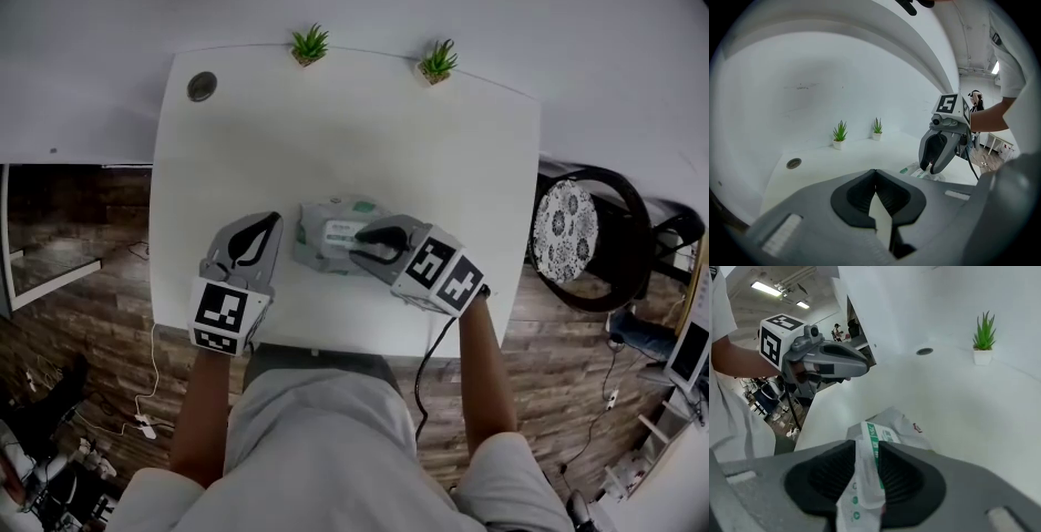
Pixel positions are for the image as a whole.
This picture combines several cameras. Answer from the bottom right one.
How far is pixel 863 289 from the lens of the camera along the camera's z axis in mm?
605

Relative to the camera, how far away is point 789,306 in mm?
2866

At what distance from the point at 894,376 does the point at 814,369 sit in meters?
0.270

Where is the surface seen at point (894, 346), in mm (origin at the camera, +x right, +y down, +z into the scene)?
(167, -435, 891)

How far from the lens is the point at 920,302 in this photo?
376 millimetres

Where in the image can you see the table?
(988, 419)

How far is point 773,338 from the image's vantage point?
11.9 centimetres

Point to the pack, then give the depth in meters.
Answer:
(891, 419), 0.188 meters

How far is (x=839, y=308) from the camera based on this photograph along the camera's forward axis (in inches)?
151.12

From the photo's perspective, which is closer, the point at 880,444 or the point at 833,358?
the point at 880,444

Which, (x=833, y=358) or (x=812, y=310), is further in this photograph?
(x=812, y=310)

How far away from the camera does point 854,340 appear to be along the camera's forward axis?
1.604 meters

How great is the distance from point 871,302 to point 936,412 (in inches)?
34.07

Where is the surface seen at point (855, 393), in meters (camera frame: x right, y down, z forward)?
(-0.065, -0.017, 0.381)

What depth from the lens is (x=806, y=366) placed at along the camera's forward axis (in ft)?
0.528

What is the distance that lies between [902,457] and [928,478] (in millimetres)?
26

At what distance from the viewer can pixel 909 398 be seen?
27.6 cm

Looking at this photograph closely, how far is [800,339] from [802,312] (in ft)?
18.718

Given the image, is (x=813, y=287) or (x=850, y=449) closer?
(x=850, y=449)
